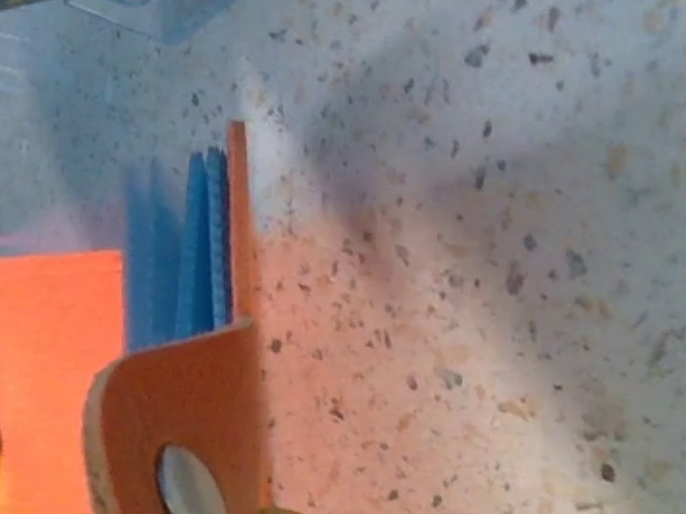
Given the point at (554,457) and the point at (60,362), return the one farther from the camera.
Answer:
the point at (60,362)
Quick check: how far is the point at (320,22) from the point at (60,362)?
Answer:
88mm
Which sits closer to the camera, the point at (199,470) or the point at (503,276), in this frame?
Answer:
the point at (199,470)
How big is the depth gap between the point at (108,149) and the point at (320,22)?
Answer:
98mm
